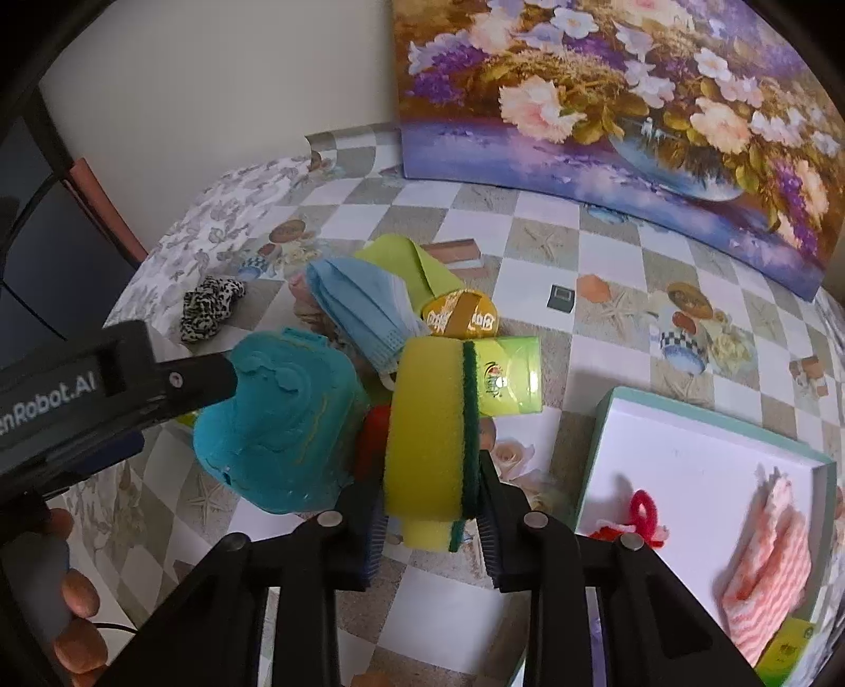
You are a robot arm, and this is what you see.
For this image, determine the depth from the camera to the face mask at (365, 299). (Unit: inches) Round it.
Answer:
about 7 inches
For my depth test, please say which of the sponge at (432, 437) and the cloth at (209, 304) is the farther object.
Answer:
the cloth
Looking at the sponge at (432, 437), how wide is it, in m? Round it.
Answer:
about 0.03 metres
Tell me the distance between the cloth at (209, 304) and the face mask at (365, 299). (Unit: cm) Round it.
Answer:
about 18 centimetres
